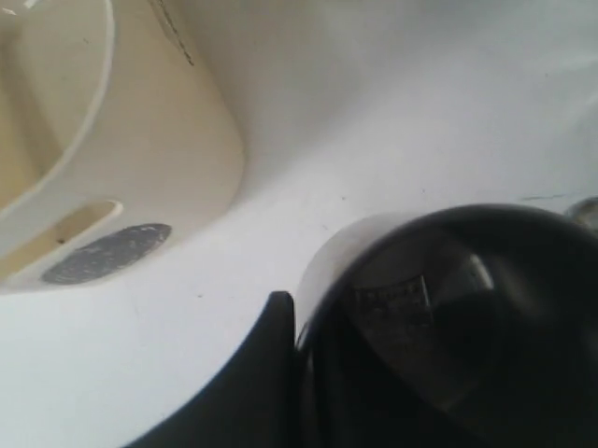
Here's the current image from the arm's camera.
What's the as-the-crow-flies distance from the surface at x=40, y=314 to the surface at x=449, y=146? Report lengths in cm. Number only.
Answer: 28.3
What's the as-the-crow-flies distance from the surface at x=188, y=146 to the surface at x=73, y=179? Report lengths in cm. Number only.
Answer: 6.2
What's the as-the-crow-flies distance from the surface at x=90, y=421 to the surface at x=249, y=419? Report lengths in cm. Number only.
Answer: 27.6
